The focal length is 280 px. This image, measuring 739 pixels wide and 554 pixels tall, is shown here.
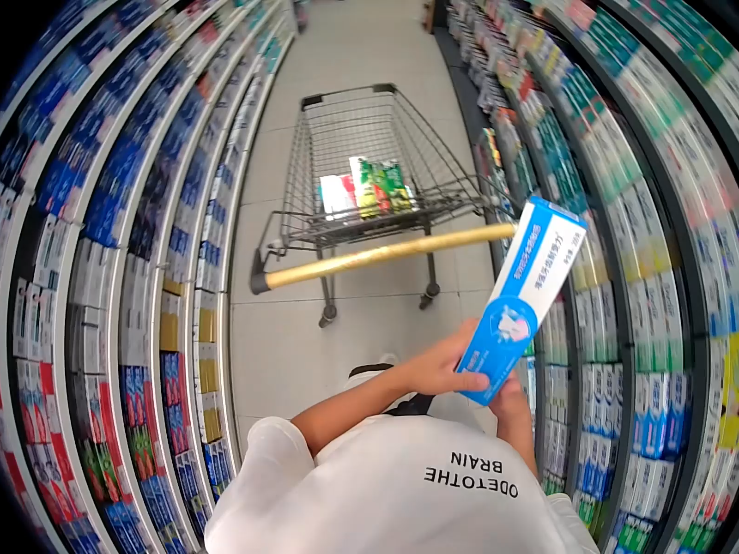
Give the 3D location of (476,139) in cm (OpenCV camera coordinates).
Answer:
(61.5, -83.1, 146.3)

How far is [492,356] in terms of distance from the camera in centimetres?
25.3

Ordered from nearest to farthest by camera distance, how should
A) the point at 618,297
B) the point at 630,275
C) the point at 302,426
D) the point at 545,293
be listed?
the point at 545,293 < the point at 302,426 < the point at 630,275 < the point at 618,297

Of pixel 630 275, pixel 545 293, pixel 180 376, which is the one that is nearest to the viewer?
pixel 545 293

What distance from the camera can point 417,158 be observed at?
0.93 m

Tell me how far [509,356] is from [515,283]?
0.08 m

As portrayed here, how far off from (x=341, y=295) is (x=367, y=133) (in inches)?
30.33

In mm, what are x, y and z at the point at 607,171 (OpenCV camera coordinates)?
(659, -311, 545)

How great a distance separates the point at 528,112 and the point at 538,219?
1161mm

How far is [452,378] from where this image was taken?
0.28m

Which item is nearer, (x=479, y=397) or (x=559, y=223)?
(x=559, y=223)

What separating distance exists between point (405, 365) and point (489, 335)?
0.396 ft

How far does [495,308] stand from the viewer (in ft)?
0.76

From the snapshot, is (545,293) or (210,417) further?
(210,417)

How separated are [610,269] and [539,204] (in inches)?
27.07

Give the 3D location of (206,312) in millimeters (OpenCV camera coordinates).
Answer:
(-786, 160, 1194)

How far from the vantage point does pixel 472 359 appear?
269 mm

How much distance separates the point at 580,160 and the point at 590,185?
3.82 inches

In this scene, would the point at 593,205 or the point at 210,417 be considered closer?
the point at 593,205

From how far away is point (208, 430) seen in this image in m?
1.00

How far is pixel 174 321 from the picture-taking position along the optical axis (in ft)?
3.20

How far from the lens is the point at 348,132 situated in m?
1.12

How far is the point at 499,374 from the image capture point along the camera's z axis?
25.6 centimetres
